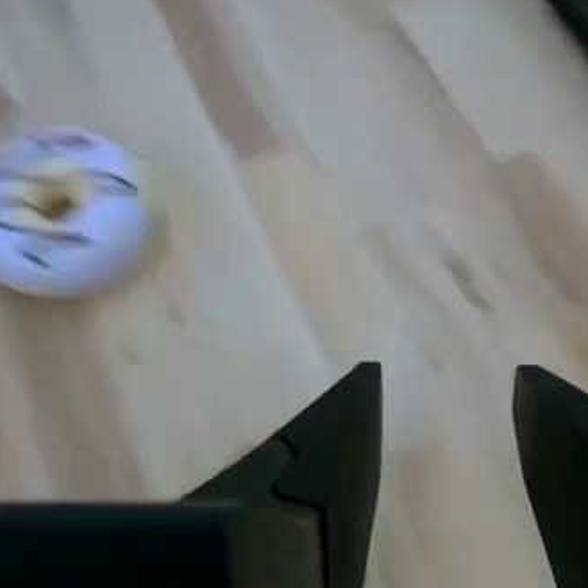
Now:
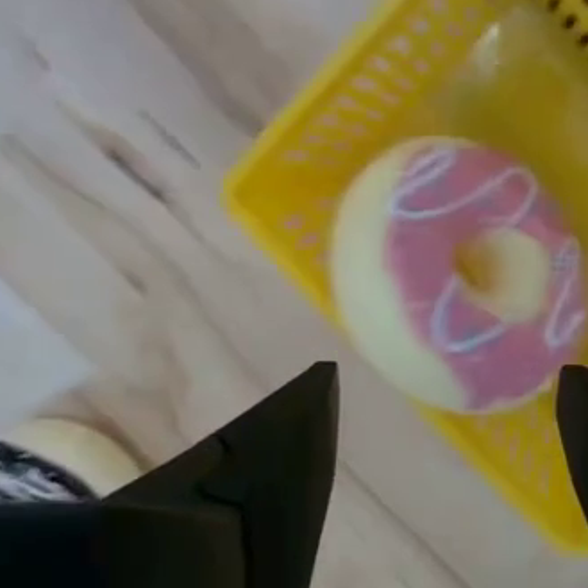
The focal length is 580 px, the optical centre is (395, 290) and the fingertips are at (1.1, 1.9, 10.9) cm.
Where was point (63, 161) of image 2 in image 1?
[411, 258]
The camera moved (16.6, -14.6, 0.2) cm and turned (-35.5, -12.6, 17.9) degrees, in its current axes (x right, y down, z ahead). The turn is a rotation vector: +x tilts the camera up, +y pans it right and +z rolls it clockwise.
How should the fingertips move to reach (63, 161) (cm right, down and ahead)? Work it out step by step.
In image 1: (411, 258)
Lens distortion: small
With the camera's turn undone = (411, 258) rotated by (35.5, 12.6, -17.9) degrees = (483, -207)
Shift in x = 483 - 63 = 420 px
Pixels from centre = 483 - 395 = 88 px
Depth = (focal length × move right - pixels from centre × move ahead) / shift = (580 × 16.6 - 88 × 0.2) / 420 = (9628 - 17.6) / 420 = 9610.4 / 420 = 22.9 cm
Right of the camera = (x - centre x) × depth / focal length = (63 - 395) × 22.9 / 580 = -13.1 cm
Down from the camera = (y - centre y) × depth / focal length = (161 - 290) × 22.9 / 580 = -5.1 cm
Offset = (right, down, depth) - fingertips = (-13.1, -5.1, 22.9) - (1.1, 1.9, 10.9) = (-14.2, -7.0, 12.0) cm
Would the fingertips close on that exact spot? no
